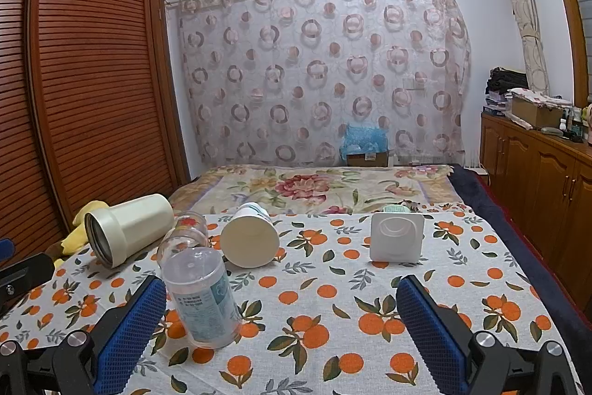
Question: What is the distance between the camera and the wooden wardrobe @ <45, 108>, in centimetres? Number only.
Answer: 66.8

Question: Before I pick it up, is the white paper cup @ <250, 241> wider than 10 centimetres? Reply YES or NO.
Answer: NO

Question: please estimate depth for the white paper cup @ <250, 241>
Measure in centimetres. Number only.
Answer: 33.7

